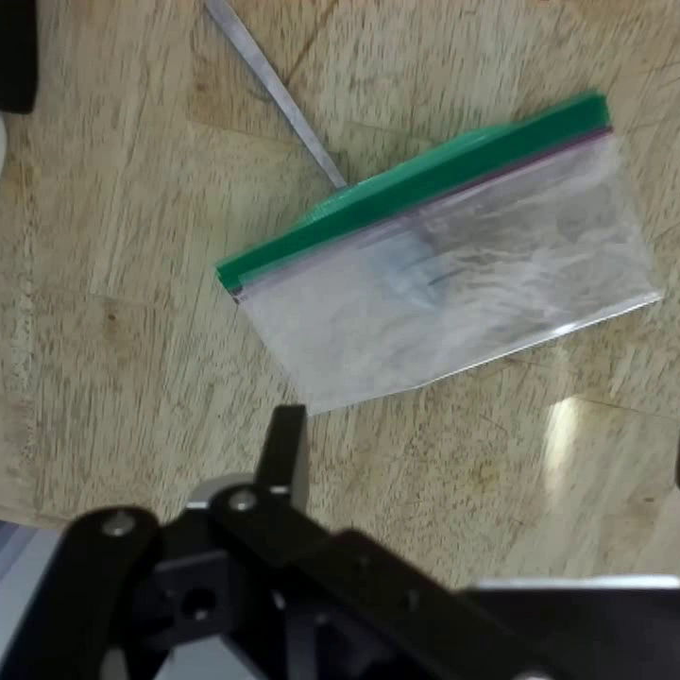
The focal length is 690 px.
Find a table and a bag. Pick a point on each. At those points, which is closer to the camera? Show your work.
Table: pixel (123, 379), depth ≈ 33.9 cm
Bag: pixel (473, 292), depth ≈ 29.8 cm
Depths: 29.8 < 33.9
Closer to the camera: bag
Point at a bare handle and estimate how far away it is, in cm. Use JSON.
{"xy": [279, 95], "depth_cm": 27.2}
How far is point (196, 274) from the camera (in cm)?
31.2
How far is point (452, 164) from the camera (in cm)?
27.4
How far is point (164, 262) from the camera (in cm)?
31.0
